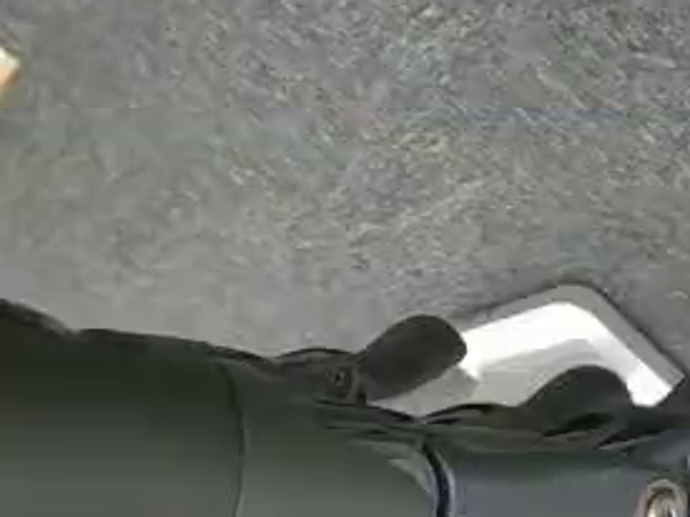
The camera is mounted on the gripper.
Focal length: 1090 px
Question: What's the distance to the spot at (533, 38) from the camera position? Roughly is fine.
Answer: Approx. 1.0m.

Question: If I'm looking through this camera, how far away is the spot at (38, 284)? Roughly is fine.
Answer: Approx. 2.0m.

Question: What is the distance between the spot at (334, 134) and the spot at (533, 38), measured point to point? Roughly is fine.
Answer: Approx. 0.3m.

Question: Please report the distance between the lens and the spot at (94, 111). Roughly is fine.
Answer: Approx. 1.5m.

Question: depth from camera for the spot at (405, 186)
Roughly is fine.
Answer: Approx. 1.2m.

